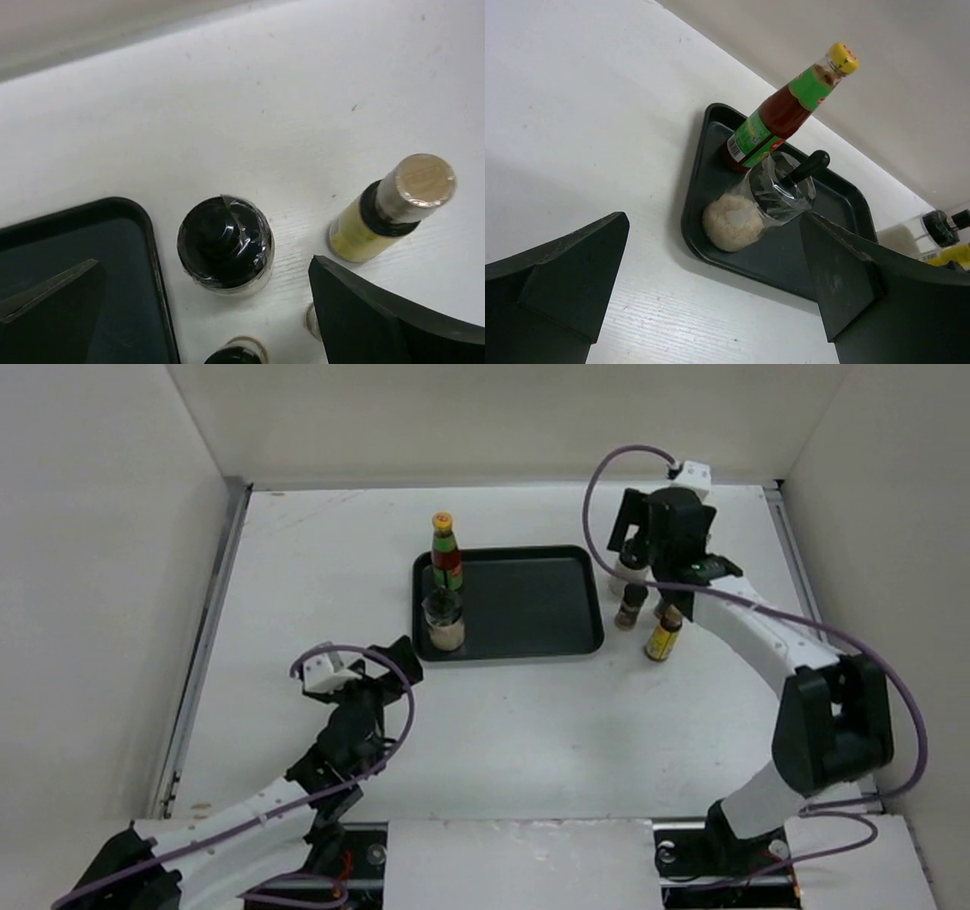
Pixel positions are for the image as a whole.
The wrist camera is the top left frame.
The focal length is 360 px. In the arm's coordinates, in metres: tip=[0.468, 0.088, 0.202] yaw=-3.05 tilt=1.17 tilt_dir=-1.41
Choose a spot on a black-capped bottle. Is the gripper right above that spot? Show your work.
Black-capped bottle: pixel (225, 245)
Where the gripper would land: (227, 286)
Gap right in the image ~ 0.002 m
Gap up in the image ~ 0.020 m
Image right, in the arm's axes = (cos(yaw), sin(yaw)) = (cos(-3.05), sin(-3.05)) = (-0.996, -0.091)
Image up, in the arm's axes = (-sin(yaw), cos(yaw)) = (0.091, -0.996)
Move = gap right * image right + gap up * image up = 0.002 * (-0.996, -0.091) + 0.020 * (0.091, -0.996) = (0.000, -0.020) m
New position = tip + move = (0.468, 0.088) + (0.000, -0.020) = (0.468, 0.068) m
Distance to move = sqrt(0.000**2 + (-0.020)**2) = 0.02000 m
Lined up (within 0.02 m)? 0.02000 >= 0.02, so no
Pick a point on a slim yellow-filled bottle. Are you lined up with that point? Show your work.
Slim yellow-filled bottle: pixel (386, 212)
Where the gripper would land: (227, 286)
Gap right in the image ~ 0.090 m
Gap up in the image ~ 0.035 m
Image right, in the arm's axes = (cos(yaw), sin(yaw)) = (cos(-3.05), sin(-3.05)) = (-0.996, -0.091)
Image up, in the arm's axes = (-sin(yaw), cos(yaw)) = (0.091, -0.996)
Move = gap right * image right + gap up * image up = 0.090 * (-0.996, -0.091) + 0.035 * (0.091, -0.996) = (-0.086, -0.043) m
New position = tip + move = (0.468, 0.088) + (-0.086, -0.043) = (0.382, 0.045) m
Distance to move = sqrt((-0.086)**2 + (-0.043)**2) = 0.096 m
Lined up (within 0.02 m)? 0.096 >= 0.02, so no
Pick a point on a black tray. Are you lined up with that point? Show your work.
Black tray: pixel (14, 254)
Where the gripper would land: (227, 286)
Gap right in the image ~ -0.224 m
Gap up in the image ~ 0.049 m
Image right, in the arm's axes = (cos(yaw), sin(yaw)) = (cos(-3.05), sin(-3.05)) = (-0.996, -0.091)
Image up, in the arm's axes = (-sin(yaw), cos(yaw)) = (0.091, -0.996)
Move = gap right * image right + gap up * image up = -0.224 * (-0.996, -0.091) + 0.049 * (0.091, -0.996) = (0.228, -0.028) m
New position = tip + move = (0.468, 0.088) + (0.228, -0.028) = (0.696, 0.060) m
Distance to move = sqrt(0.228**2 + (-0.028)**2) = 0.230 m
Lined up (within 0.02 m)? 0.230 >= 0.02, so no
